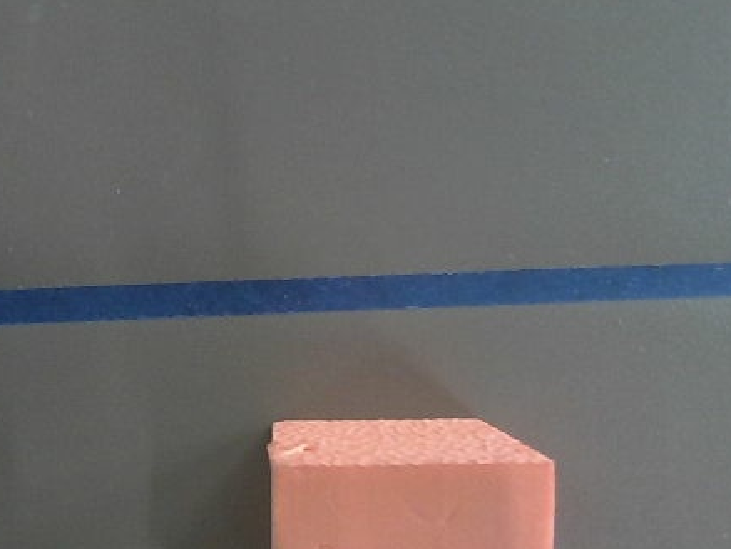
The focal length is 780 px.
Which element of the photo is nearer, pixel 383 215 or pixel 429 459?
pixel 429 459

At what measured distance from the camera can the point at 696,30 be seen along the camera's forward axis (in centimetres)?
23.4

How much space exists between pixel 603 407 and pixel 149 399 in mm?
128

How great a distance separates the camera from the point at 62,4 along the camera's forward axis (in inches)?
8.41

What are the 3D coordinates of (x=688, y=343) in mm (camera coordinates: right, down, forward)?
(93, 20, 230)

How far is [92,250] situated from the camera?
21.1cm

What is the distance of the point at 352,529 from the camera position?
155 mm

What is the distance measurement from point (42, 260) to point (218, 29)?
3.16 inches

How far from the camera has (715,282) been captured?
0.231 m

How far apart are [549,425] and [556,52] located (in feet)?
0.350

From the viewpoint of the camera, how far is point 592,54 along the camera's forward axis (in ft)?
0.754

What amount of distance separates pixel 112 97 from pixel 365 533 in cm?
13.6

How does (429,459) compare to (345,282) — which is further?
(345,282)

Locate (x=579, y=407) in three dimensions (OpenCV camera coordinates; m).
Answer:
(0.061, 0.038, 0.225)

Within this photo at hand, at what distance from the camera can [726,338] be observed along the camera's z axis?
23.1 cm

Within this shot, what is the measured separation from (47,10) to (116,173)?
1.90 inches

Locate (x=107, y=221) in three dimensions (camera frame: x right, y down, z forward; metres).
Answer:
(-0.071, -0.015, 0.212)

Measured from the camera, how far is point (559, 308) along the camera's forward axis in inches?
8.88

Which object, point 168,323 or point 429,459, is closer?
point 429,459

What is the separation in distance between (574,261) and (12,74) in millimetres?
166

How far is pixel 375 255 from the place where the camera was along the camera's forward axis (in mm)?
220
